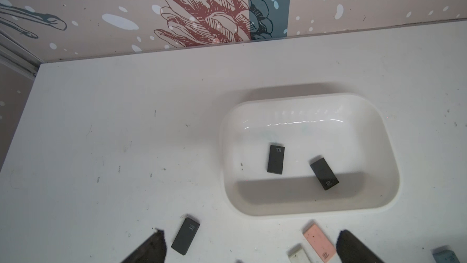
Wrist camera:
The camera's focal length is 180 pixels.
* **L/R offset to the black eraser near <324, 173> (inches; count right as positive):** 5
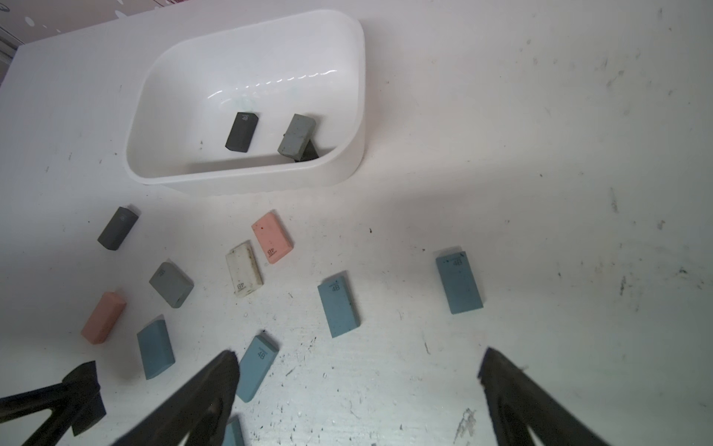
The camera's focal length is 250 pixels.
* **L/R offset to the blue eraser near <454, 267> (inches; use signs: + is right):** 3
